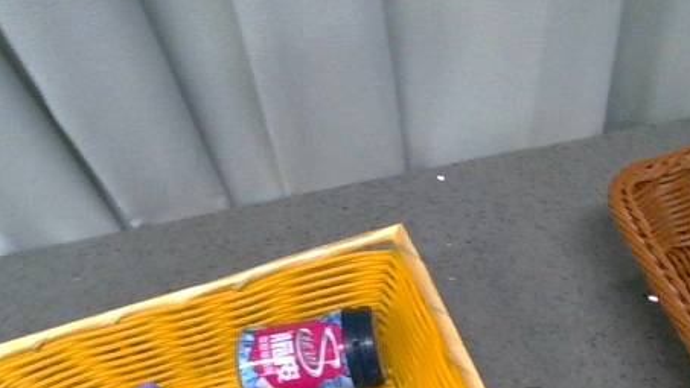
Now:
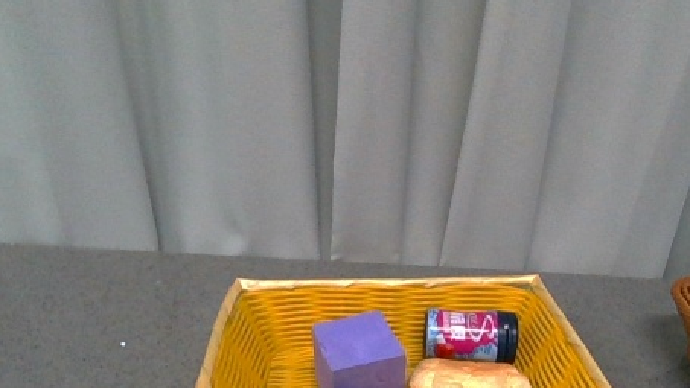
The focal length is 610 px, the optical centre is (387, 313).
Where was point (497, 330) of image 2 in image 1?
[344, 353]
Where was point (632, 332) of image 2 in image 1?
[565, 250]
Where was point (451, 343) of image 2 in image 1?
[282, 386]
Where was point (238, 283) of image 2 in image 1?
out of view
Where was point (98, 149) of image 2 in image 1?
out of view
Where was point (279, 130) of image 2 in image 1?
out of view
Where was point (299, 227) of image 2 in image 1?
[66, 200]
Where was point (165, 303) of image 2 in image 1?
out of view
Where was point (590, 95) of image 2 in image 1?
out of view
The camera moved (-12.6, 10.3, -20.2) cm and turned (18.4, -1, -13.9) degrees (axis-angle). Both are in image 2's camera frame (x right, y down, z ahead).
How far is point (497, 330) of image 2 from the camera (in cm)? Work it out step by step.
In image 1: (344, 353)
Lens distortion: small
Without the rotation = (344, 353) rotated by (-18.4, 1, 13.9) degrees = (318, 548)
Parallax in y = 548 - 330 = 218 px
Pixels from centre = 548 - 313 = 235 px
Depth = (focal length * move down - pixels from centre * move ahead) / parallax = (610 * 10.3 - 235 * (-20.2)) / 218 = (6283 - (-4747)) / 218 = 11030 / 218 = 50.6 cm
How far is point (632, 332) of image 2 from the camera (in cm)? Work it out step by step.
In image 1: (565, 250)
Lens distortion: small
Without the rotation = (565, 250) rotated by (-18.4, 1, 13.9) degrees = (568, 495)
Parallax in y = 495 - 332 = 163 px
Pixels from centre = 495 - 313 = 182 px
Depth = (focal length * move down - pixels from centre * move ahead) / parallax = (610 * 10.3 - 182 * (-20.2)) / 163 = (6283 - (-3676.4)) / 163 = 9959.4 / 163 = 61.1 cm
